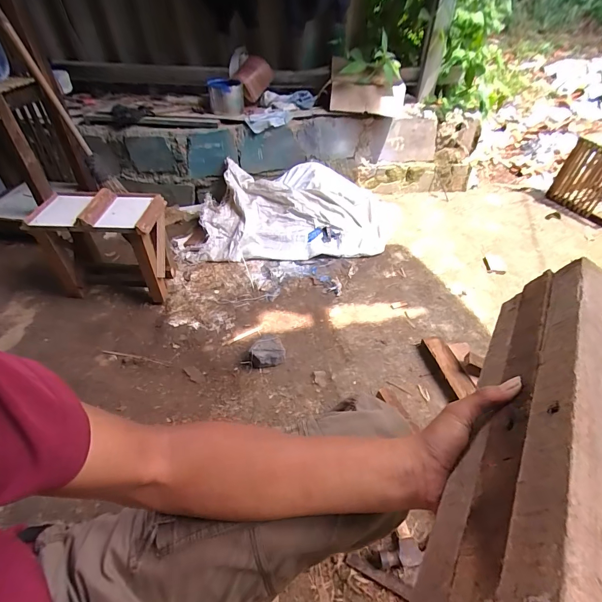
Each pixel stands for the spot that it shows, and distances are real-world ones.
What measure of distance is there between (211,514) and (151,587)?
0.104 metres

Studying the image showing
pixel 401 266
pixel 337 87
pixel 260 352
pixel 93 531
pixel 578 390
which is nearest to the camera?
pixel 578 390

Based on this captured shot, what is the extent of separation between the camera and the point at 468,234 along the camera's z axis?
5.030ft

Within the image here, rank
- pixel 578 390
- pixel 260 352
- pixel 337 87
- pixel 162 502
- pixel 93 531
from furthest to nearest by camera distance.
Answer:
pixel 337 87
pixel 260 352
pixel 93 531
pixel 162 502
pixel 578 390

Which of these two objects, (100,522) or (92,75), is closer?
(100,522)

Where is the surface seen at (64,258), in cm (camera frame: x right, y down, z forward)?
(-79.9, -14.2, 116.6)

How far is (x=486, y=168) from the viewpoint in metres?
2.003

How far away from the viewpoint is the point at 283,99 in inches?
64.01

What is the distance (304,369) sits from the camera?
1.021 meters

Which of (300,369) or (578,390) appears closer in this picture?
(578,390)

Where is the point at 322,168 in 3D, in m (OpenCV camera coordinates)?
(0.098, -0.598, 1.572)

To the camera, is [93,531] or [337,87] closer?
[93,531]

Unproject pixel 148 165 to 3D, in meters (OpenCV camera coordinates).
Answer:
(-0.692, -0.615, 1.574)

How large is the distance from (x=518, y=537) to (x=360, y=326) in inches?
36.95

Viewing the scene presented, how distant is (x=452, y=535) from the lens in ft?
0.808

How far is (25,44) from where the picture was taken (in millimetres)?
1190

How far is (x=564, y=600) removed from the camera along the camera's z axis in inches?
6.24

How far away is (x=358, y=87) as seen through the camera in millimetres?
1567

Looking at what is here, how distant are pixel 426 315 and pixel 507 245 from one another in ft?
1.941

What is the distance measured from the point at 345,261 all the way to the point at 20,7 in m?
1.420

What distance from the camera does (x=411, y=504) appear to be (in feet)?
1.000

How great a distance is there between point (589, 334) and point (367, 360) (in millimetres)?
751

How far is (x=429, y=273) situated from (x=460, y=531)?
1.176 metres
